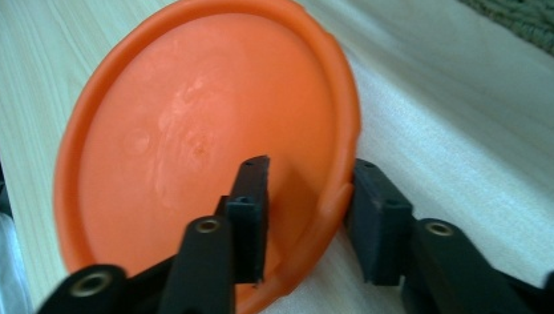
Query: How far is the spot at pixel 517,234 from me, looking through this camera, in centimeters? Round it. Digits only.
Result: 9
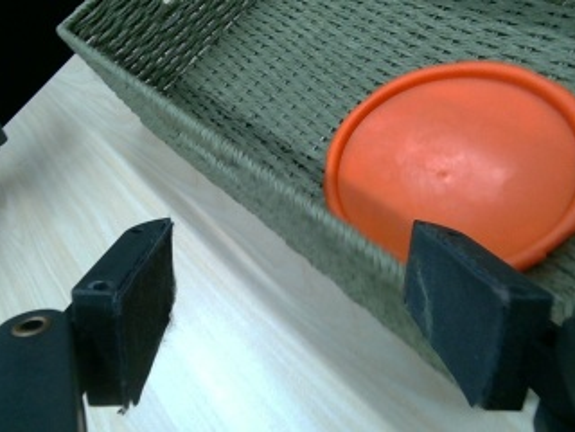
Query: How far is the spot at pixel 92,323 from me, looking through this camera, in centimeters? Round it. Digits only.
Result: 6
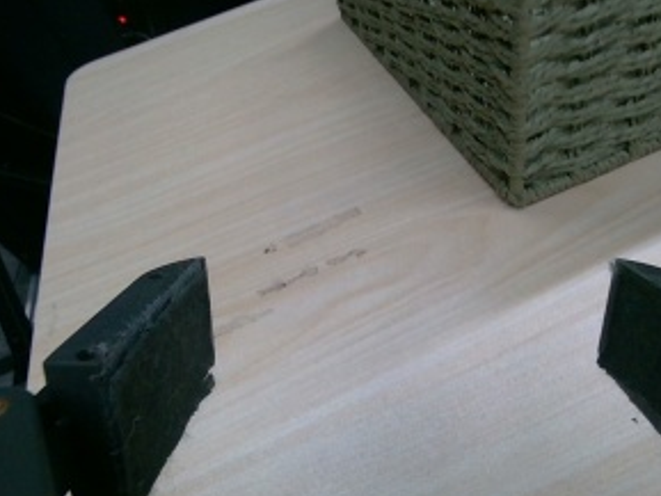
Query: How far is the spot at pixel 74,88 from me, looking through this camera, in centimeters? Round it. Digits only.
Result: 43
